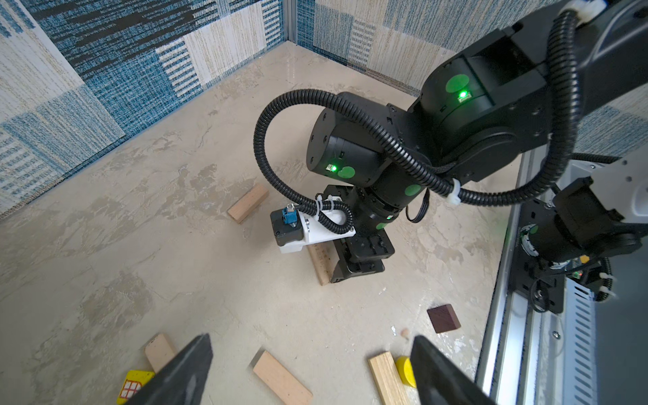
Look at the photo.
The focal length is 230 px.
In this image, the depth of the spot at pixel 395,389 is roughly twenty-eight centimetres.
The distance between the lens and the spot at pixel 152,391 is six centimetres.
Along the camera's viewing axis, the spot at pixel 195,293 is thirty-three centimetres out.
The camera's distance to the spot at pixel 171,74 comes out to fifty-two centimetres.
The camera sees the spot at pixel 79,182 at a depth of forty-two centimetres.
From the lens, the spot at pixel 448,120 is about seventeen centimetres away.
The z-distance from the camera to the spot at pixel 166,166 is forty-five centimetres.
